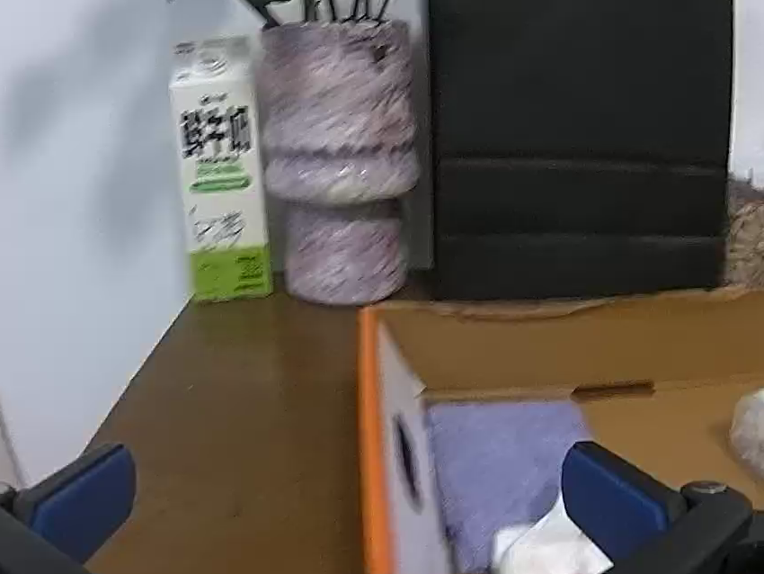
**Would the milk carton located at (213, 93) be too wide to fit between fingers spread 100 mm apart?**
no

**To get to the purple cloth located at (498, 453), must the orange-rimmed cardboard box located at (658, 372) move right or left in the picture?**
left

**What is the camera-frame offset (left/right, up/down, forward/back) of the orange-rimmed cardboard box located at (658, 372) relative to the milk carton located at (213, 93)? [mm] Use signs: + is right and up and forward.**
[328, -224, -128]

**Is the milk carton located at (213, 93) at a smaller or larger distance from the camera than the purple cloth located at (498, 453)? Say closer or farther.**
farther

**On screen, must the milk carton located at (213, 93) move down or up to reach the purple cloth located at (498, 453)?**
down

